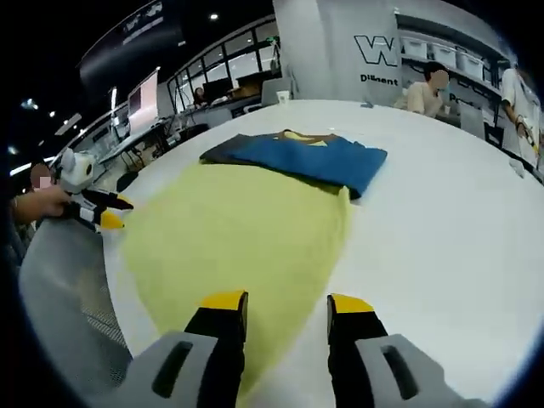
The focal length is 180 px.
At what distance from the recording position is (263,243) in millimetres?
179

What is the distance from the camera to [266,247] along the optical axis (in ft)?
0.573

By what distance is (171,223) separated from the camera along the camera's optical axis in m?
0.230

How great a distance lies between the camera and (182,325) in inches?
4.66

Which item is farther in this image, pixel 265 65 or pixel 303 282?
pixel 265 65

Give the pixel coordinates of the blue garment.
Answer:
[314, 157]

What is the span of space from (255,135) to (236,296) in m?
0.439

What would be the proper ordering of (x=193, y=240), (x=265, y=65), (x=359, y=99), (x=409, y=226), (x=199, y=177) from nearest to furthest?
(x=409, y=226) < (x=193, y=240) < (x=199, y=177) < (x=359, y=99) < (x=265, y=65)

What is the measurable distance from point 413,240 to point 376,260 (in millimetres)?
54

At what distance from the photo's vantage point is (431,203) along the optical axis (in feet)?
0.590

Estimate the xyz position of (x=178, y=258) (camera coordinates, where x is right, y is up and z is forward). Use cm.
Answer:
(-11.8, -5.3, 17.8)

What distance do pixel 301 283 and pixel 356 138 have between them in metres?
0.359

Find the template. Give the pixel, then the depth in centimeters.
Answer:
(238,238), 18.9 centimeters

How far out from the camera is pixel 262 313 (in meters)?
0.125

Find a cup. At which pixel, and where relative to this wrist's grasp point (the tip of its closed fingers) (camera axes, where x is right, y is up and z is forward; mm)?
[283, 96], offset (1, 692, 708)

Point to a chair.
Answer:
(59, 289)

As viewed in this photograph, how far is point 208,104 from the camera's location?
223.5 cm

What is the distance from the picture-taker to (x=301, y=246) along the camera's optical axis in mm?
170

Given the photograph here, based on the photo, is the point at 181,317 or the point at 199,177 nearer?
the point at 181,317

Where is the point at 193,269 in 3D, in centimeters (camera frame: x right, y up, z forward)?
(-9.2, -6.0, 16.5)

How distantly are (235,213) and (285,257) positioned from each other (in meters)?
0.093
